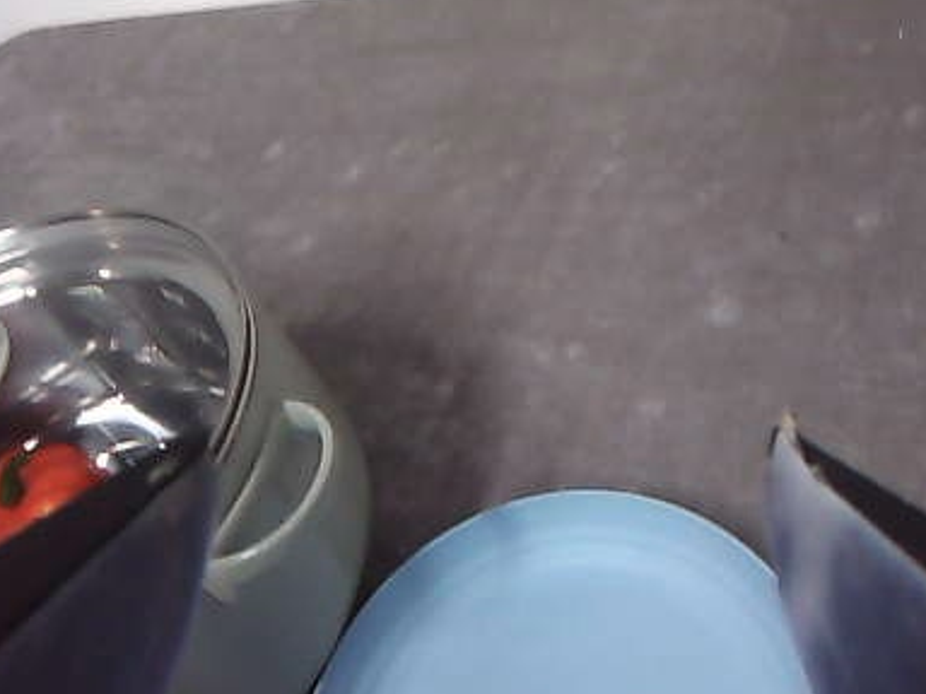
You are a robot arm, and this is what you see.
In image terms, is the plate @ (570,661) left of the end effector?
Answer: no
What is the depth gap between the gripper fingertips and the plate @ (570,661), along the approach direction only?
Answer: Depth-wise, along the approach, the plate @ (570,661) lies in front of the fingers by 22.6 cm.
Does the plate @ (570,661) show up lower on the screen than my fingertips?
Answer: Yes.
